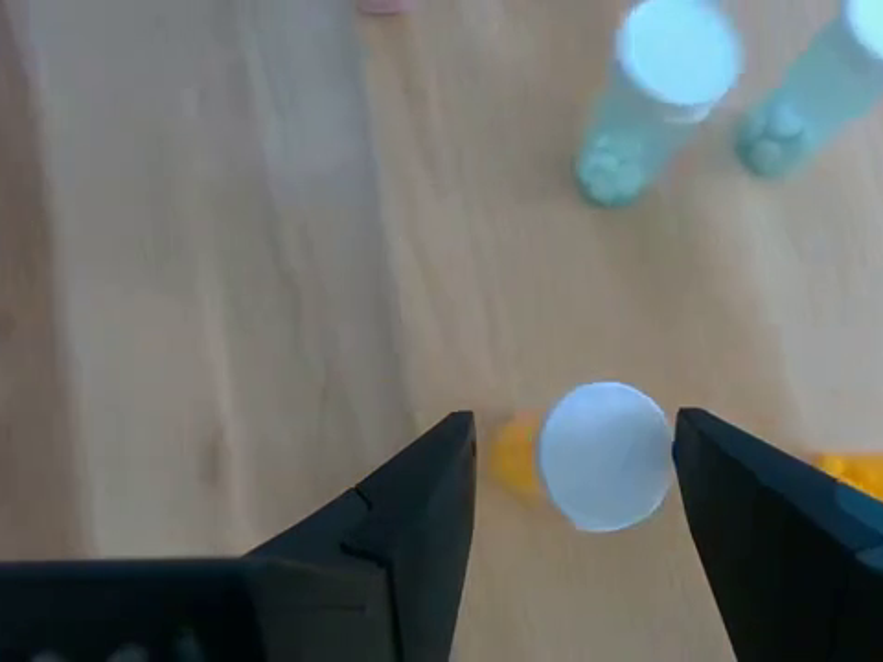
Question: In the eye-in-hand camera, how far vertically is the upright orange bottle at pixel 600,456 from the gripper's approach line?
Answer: Down 0.2 cm

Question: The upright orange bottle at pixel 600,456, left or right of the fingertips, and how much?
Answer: Right 0.2 cm

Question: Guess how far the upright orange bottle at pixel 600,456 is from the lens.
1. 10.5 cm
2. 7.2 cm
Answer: 1

